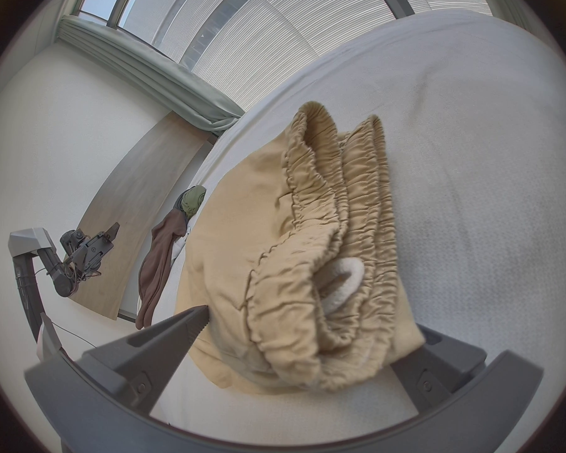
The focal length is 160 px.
Does the surface at (407, 106) appear closer to the camera than the surface at (383, 94) in this picture? (yes/no)
Answer:
Yes
I'd like the distance from the camera to the surface at (388, 114). Round it. Write numbers in words.
Answer:
Eleven centimetres
What distance is the surface at (136, 207) from the camera at? Round it. Write numbers in words.
Answer:
Seventy-four centimetres
Need the closer of the surface at (240, 171) and the surface at (142, 240) to the camera.
Answer:
The surface at (240, 171)
At what distance from the camera does the surface at (237, 214) appear? Round it. Write numbers in words.
Answer:
Seventeen centimetres
Tell me the distance between the surface at (383, 94) and the surface at (407, 106). Round it. Write numbers in words.
Answer:
Five centimetres
